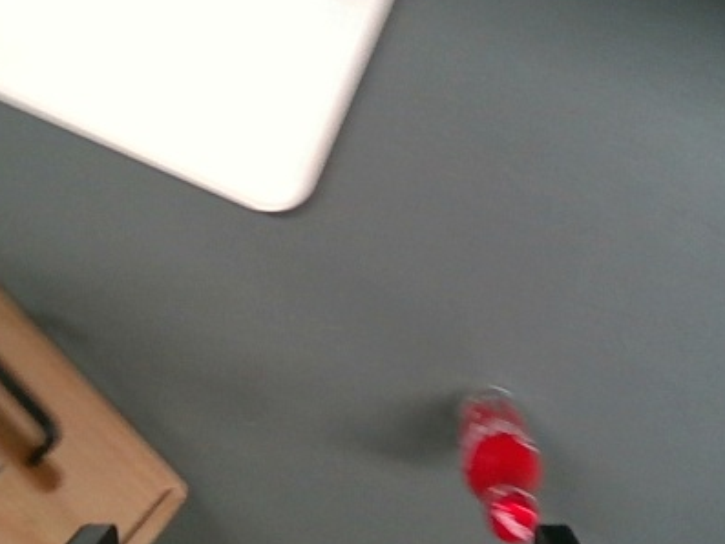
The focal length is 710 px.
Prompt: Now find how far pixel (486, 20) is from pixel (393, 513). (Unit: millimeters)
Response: around 414 mm

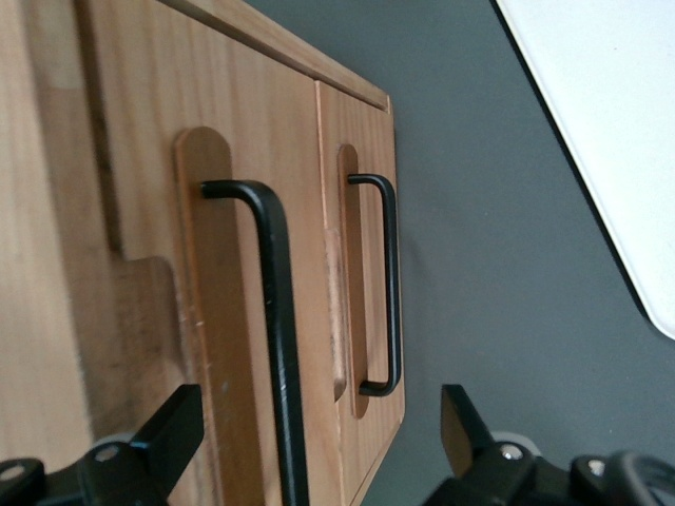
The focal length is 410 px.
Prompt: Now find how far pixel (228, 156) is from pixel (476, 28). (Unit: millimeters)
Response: around 288 mm

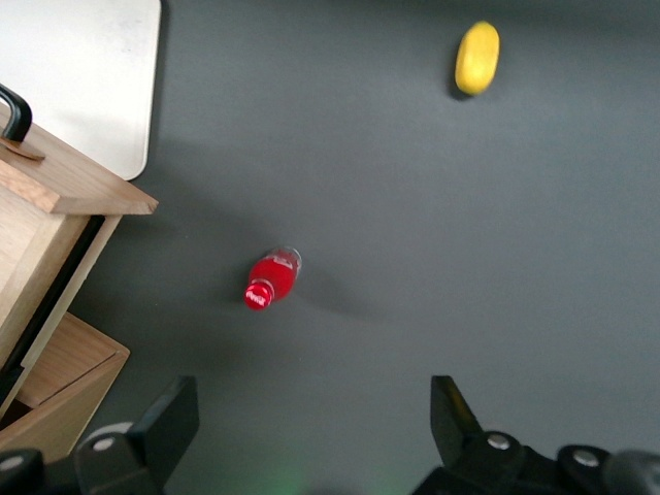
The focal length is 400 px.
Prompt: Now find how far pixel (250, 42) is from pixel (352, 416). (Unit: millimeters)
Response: around 571 mm

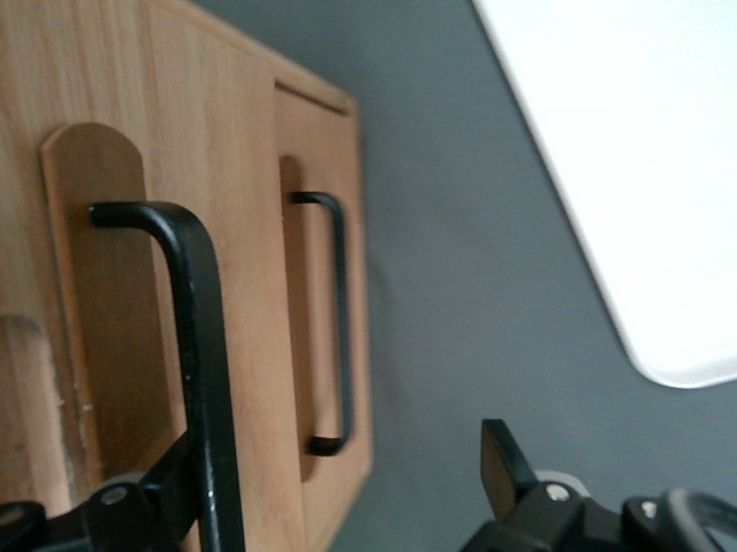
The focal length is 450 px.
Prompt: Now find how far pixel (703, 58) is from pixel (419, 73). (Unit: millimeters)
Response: around 192 mm

